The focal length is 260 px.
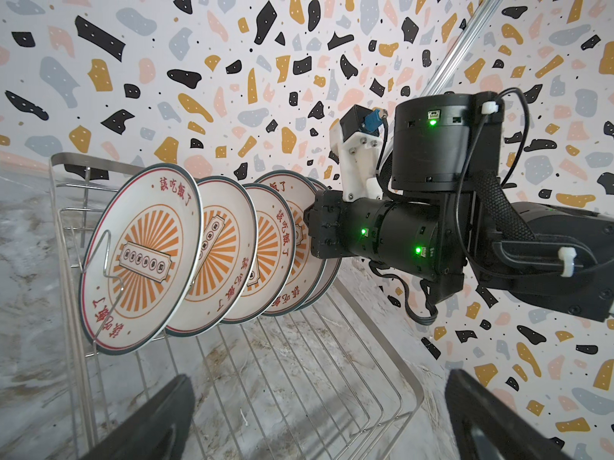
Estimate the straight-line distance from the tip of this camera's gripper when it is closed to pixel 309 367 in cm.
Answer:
32.7

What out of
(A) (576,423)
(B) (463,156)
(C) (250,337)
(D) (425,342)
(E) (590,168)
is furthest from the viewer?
(D) (425,342)

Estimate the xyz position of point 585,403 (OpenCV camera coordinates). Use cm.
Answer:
(54.6, 31.7, 46.2)

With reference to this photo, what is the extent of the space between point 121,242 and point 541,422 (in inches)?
32.14

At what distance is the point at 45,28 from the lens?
360 millimetres

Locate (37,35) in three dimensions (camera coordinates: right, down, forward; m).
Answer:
(-0.343, -0.233, 0.361)

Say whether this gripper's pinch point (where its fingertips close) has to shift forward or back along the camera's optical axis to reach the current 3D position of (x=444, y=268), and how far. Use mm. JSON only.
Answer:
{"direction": "forward", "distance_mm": 93}

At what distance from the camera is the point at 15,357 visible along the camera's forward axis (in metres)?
0.238

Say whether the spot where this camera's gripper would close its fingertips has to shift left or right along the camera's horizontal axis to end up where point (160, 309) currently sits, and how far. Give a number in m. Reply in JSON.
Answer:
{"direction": "left", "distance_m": 0.135}

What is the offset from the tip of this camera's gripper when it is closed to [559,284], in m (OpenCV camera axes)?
(0.145, -0.025, 0.052)

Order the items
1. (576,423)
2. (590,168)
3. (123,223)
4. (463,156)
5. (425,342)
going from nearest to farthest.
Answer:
1. (463,156)
2. (123,223)
3. (576,423)
4. (590,168)
5. (425,342)

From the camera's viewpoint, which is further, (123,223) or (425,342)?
(425,342)

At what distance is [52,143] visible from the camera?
0.429 m

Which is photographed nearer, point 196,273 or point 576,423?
point 196,273

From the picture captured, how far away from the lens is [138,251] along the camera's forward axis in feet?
0.916

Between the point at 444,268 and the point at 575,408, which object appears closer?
the point at 444,268

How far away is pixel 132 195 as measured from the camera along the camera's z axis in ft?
0.993

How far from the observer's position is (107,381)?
0.839 ft

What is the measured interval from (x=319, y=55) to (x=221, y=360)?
552 mm

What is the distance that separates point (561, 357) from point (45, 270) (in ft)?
2.846

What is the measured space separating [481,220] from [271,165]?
536 millimetres

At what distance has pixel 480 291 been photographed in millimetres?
603

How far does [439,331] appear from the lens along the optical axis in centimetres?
65.9

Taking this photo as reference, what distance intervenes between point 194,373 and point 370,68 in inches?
26.12

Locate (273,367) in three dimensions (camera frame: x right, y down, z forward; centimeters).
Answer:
(-4.6, 18.1, 35.7)

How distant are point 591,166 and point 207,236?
0.756 metres

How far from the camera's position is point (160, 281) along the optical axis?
25.0cm
